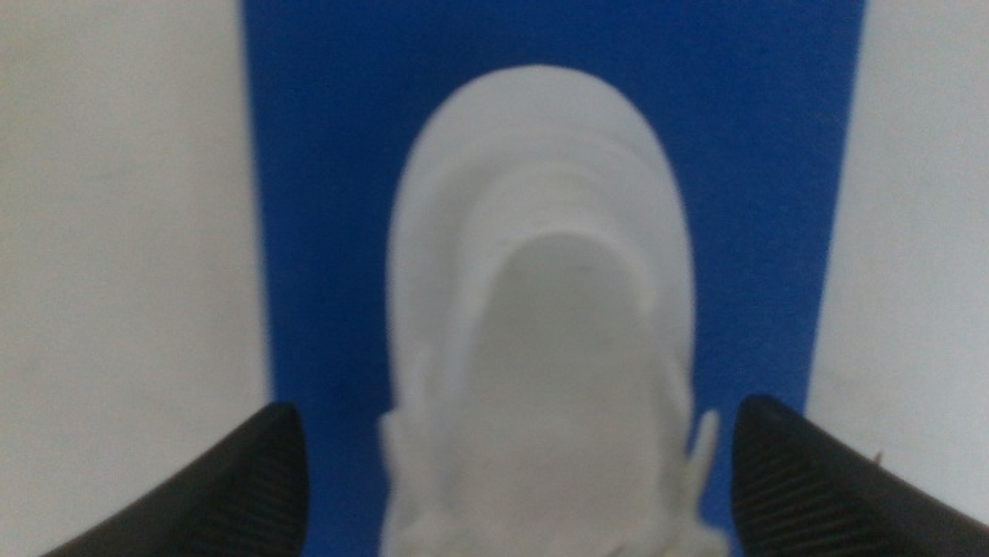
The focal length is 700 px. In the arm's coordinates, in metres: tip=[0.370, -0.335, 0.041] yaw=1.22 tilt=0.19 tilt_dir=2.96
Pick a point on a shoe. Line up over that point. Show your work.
Shoe: at (541, 311)
Where the gripper would land: (523, 408)
Error right in the picture ~ 0.004 m
Error up in the picture ~ 0.020 m
Picture right, in the arm's axes = (cos(yaw), sin(yaw)) = (cos(1.22), sin(1.22)) = (0.344, 0.939)
Picture up, in the arm's axes = (-sin(yaw), cos(yaw)) = (-0.939, 0.344)
Move = error right * picture right + error up * picture up = 0.004 * (0.344, 0.939) + 0.020 * (-0.939, 0.344) = (-0.017, 0.011) m
Goal = tip + move = (0.370, -0.335) + (-0.017, 0.011) = (0.353, -0.324) m
Distance to move = sqrt((-0.017)**2 + 0.011**2) = 0.02025 m
Lined up before the move (within 0.02 m)? 0.02025 >= 0.02, so no
